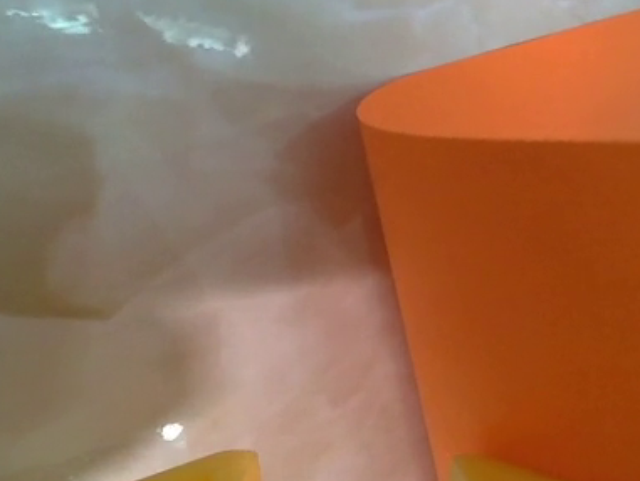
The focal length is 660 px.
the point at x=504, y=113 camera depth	12.4 cm
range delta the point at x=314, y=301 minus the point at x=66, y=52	4.1 cm
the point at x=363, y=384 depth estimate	13.2 cm
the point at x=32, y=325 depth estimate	8.2 cm
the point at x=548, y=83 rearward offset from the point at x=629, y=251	6.3 cm
